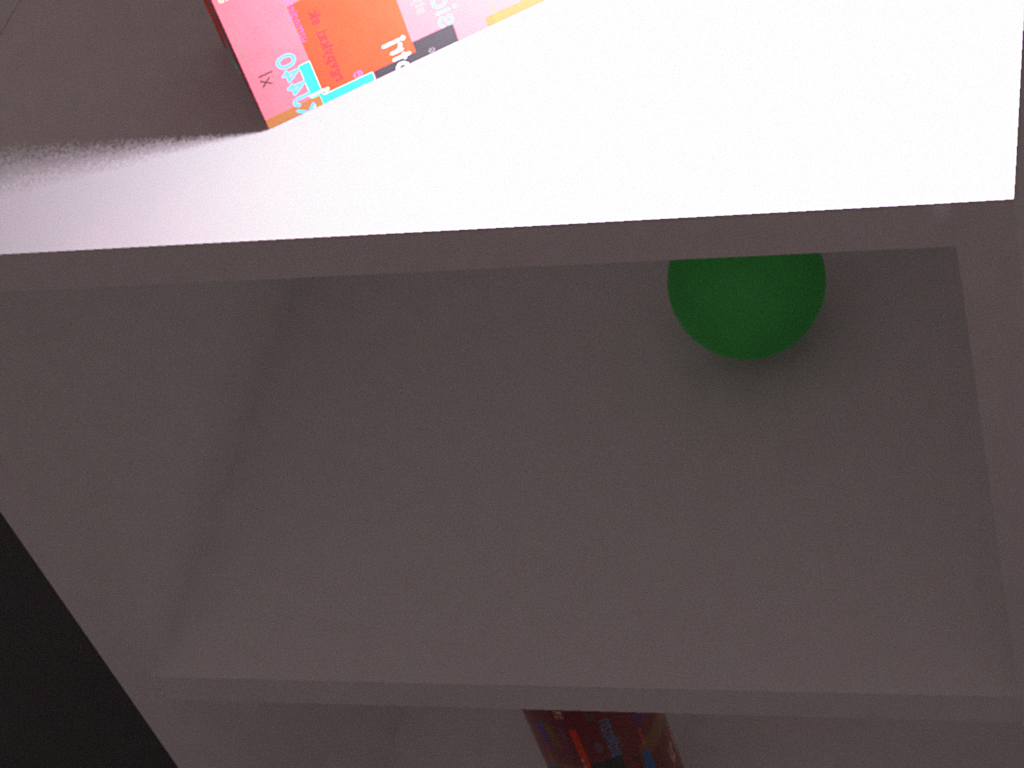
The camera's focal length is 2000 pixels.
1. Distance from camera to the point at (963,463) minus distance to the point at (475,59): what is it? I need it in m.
0.123
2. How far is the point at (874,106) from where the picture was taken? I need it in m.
0.492
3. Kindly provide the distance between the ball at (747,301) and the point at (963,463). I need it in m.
0.091
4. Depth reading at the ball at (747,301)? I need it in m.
0.690
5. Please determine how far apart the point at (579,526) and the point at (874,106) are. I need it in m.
0.245
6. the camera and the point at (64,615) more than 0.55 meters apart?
Yes
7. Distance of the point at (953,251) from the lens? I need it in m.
0.740
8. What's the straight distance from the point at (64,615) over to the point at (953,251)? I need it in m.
0.768
